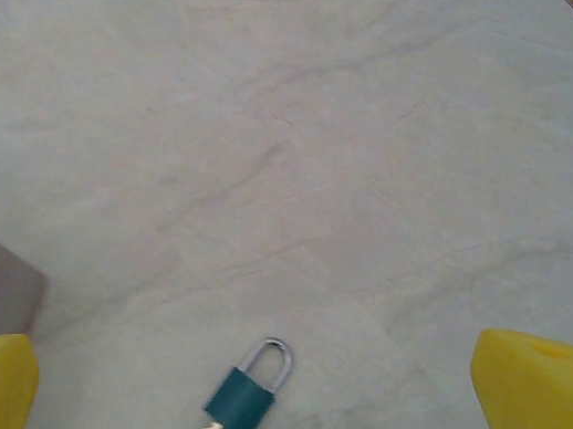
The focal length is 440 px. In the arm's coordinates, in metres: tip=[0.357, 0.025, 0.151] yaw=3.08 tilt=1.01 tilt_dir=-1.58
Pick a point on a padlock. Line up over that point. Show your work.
Padlock: at (247, 398)
Spot straight below the gripper: (276, 411)
Error right in the image ≈ -0.013 m
Error up in the image ≈ 0.004 m
Image right, in the arm's axes = (cos(yaw), sin(yaw)) = (cos(3.08), sin(3.08)) = (-0.998, 0.062)
Image up, in the arm's axes = (-sin(yaw), cos(yaw)) = (-0.062, -0.998)
Move = error right × image right + error up × image up = -0.013 × (-0.998, 0.062) + 0.004 × (-0.062, -0.998) = (0.013, -0.005) m
New position = tip + move = (0.357, 0.025) + (0.013, -0.005) = (0.370, 0.020) m
Distance to move = √(0.013² + (-0.005)²) = 0.014 m
Already lined up (within 0.02 m)? 0.014 < 0.02, so yes
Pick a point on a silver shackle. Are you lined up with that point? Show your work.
Silver shackle: at (275, 356)
Spot straight below the gripper: (276, 411)
Error right in the image ≈ 0.000 m
Error up in the image ≈ 0.025 m
Image right, in the arm's axes = (cos(yaw), sin(yaw)) = (cos(3.08), sin(3.08)) = (-0.998, 0.062)
Image up, in the arm's axes = (-sin(yaw), cos(yaw)) = (-0.062, -0.998)
Move = error right × image right + error up × image up = 0.000 × (-0.998, 0.062) + 0.025 × (-0.062, -0.998) = (-0.002, -0.025) m
New position = tip + move = (0.357, 0.025) + (-0.002, -0.025) = (0.355, 0.000) m
Distance to move = √((-0.002)² + (-0.025)²) = 0.025 m
Lined up (within 0.02 m)? 0.025 ≥ 0.02, so no
